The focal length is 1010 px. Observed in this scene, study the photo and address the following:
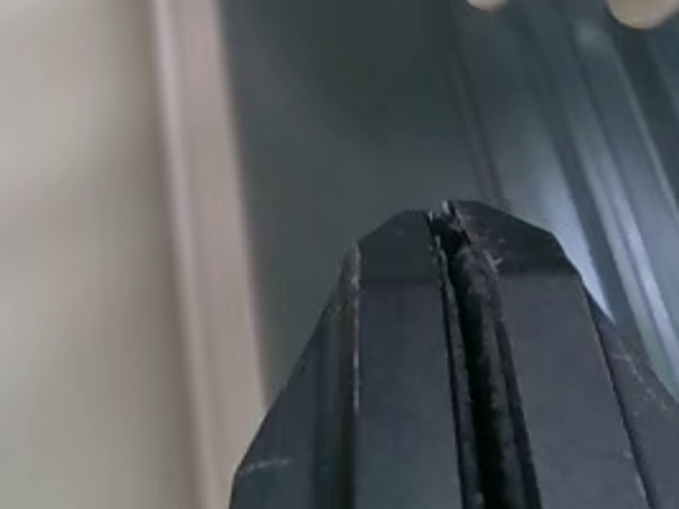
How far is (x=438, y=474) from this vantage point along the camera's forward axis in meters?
0.06

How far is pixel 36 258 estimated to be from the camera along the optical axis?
0.795 feet

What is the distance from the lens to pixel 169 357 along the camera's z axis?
0.25 metres

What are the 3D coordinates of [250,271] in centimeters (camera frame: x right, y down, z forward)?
(-1.9, 0.3, 21.8)

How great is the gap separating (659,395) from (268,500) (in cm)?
2.8

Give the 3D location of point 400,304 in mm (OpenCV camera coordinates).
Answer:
(5, 4, 74)

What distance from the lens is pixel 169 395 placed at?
243 mm

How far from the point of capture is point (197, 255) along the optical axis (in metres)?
0.22

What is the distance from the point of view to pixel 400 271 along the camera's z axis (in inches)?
3.08

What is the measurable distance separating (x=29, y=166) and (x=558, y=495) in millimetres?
215

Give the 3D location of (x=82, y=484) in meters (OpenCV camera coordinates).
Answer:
(-0.054, 0.048, 0.222)

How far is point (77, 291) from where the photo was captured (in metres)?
0.24

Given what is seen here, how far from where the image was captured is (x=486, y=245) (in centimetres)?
8.2

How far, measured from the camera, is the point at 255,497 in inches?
2.60
